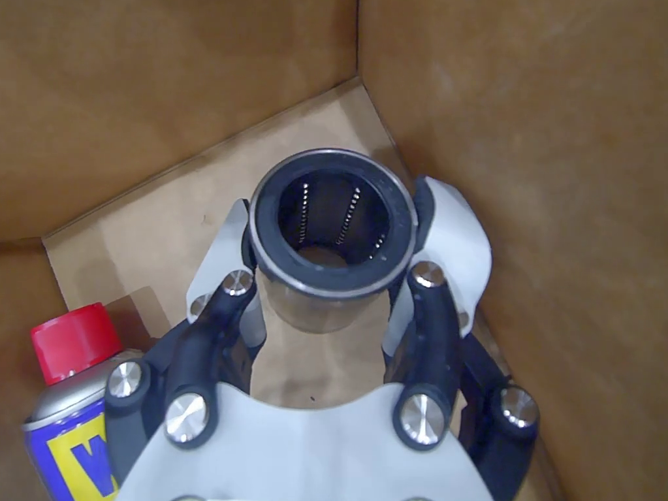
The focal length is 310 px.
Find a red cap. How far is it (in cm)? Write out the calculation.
Location: (76, 341)
Edge pixels: (62, 315), (86, 369)
Size in pixels = √((86 - 62)² + (369 - 315)²) = 59 px
Real size ≈ 2.6 cm
Depth = focal length · real size / size in pixels = 310 · 2.6 / 59 = 13.7 cm
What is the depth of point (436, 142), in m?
0.109
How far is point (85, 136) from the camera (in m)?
0.121
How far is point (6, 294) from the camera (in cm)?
15.7
